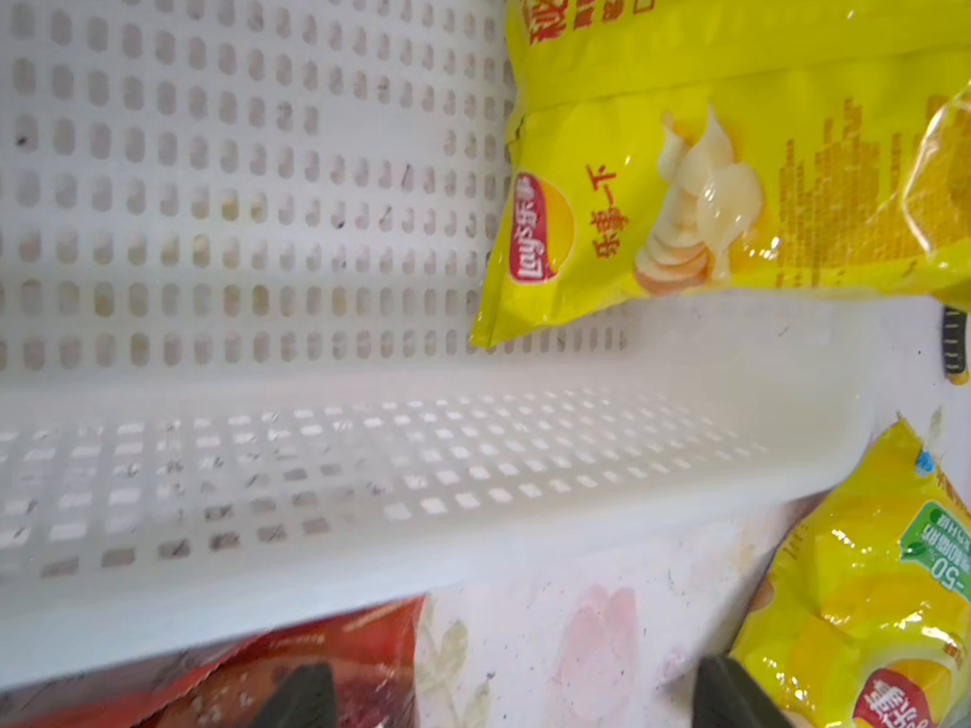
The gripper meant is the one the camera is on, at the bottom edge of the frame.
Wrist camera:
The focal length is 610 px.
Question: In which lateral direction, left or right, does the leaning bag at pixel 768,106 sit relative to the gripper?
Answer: right

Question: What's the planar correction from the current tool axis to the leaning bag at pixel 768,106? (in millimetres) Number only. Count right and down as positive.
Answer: [78, -67]

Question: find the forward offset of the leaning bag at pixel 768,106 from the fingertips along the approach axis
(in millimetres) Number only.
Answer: 139

